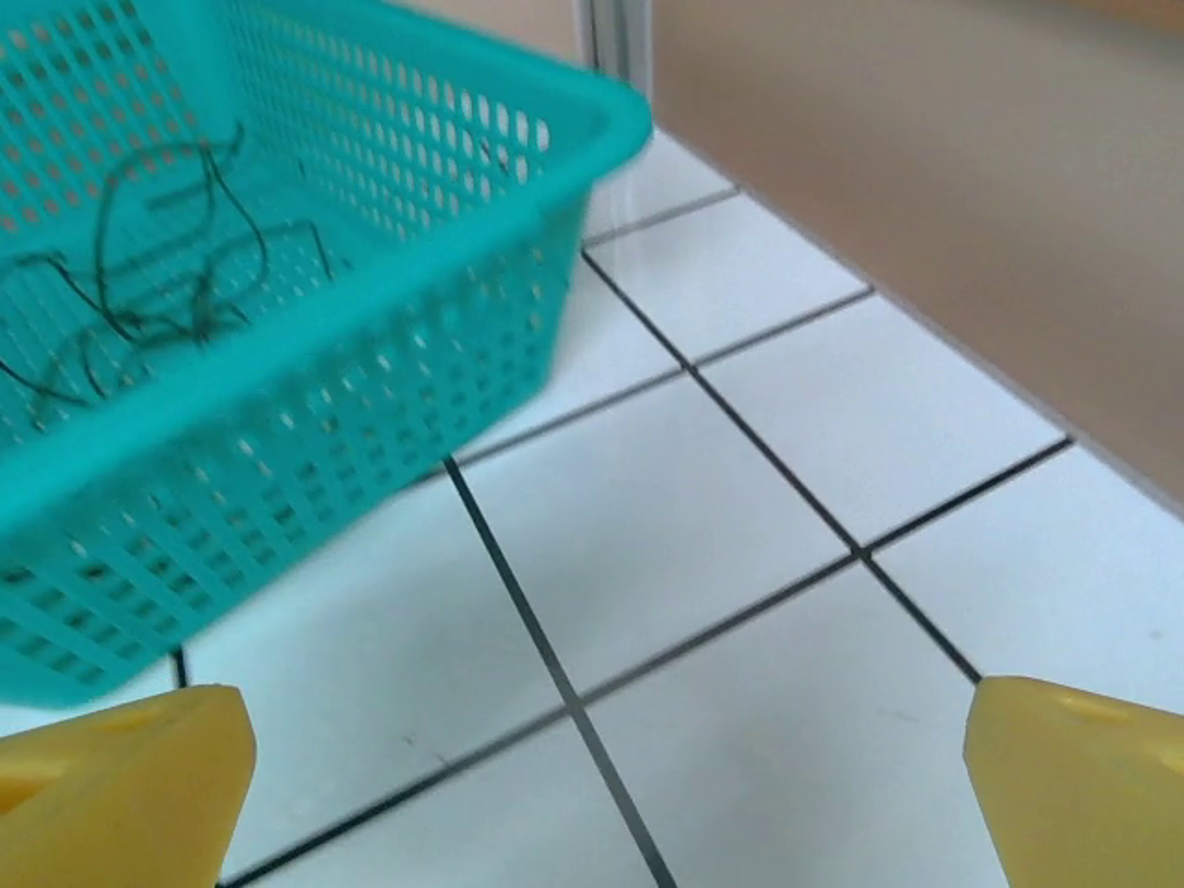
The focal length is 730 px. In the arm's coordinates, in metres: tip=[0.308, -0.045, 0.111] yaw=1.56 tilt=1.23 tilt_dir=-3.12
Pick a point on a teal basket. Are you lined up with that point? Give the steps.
Teal basket: pixel (370, 370)
Going straight down, the gripper lands: below the image
Gap right in the image ≈ -0.063 m
Gap up in the image ≈ 0.109 m
Image right, in the arm's axes = (cos(yaw), sin(yaw)) = (cos(1.56), sin(1.56)) = (0.011, 1.000)
Image up, in the arm's axes = (-sin(yaw), cos(yaw)) = (-1.000, 0.011)
Move = gap right * image right + gap up * image up = -0.063 * (0.011, 1.000) + 0.109 * (-1.000, 0.011) = (-0.110, -0.062) m
Goal = tip + move = (0.308, -0.045) + (-0.110, -0.062) = (0.198, -0.107) m
Length of the move = sqrt((-0.110)^2 + (-0.062)^2) = 0.126 m
Lined up (within 0.02 m)? 0.126 >= 0.02, so no
